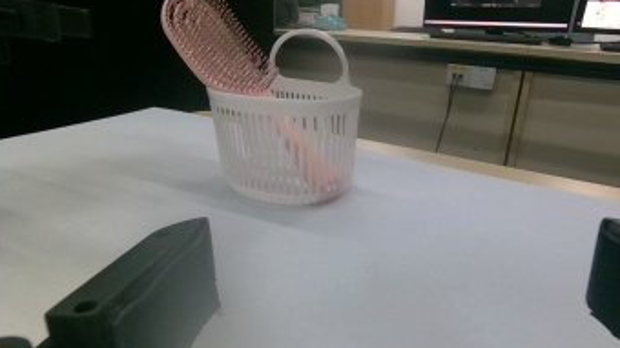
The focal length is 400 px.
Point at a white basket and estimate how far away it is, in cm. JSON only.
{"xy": [285, 130], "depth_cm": 31.3}
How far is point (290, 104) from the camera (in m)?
0.30
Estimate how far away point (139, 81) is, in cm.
103.9
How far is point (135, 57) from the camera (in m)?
1.02
